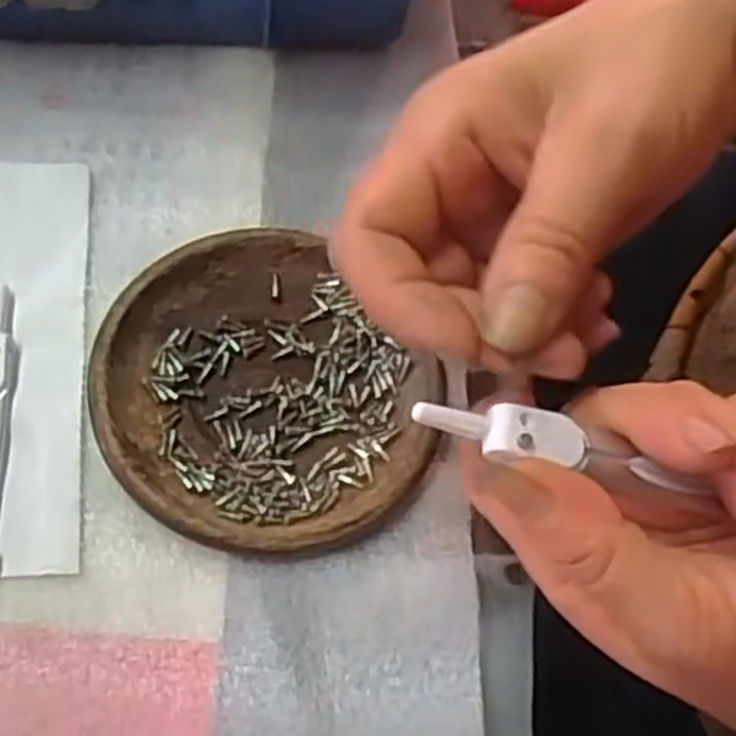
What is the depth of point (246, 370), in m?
0.294
